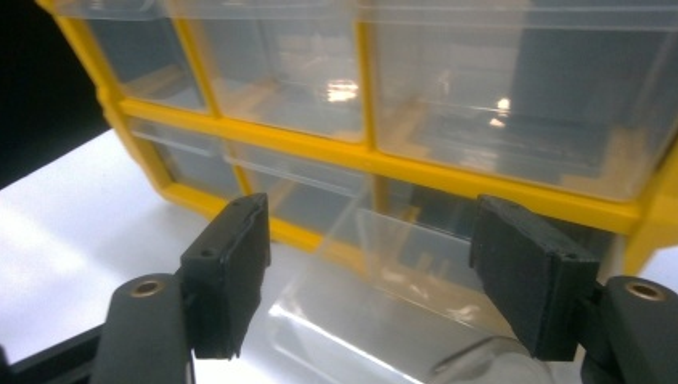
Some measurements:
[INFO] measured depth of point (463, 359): 8.5 inches.
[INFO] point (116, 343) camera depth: 2.0 inches.
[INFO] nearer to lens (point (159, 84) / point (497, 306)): Point (497, 306).
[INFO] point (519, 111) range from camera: 5.5 inches.
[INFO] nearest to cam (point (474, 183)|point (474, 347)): Point (474, 183).
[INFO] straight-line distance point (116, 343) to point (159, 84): 10.0 inches.
